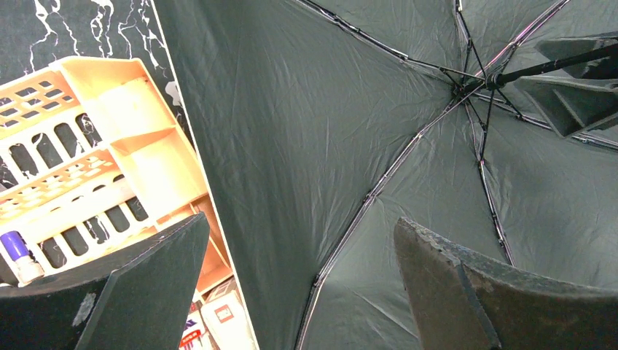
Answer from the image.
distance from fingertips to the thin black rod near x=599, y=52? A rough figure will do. The fingertips are 40 cm from the thin black rod near x=599, y=52.
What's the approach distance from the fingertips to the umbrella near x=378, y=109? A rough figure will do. Roughly 27 cm ahead of the tips.
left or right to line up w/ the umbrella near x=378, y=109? Easy: right.
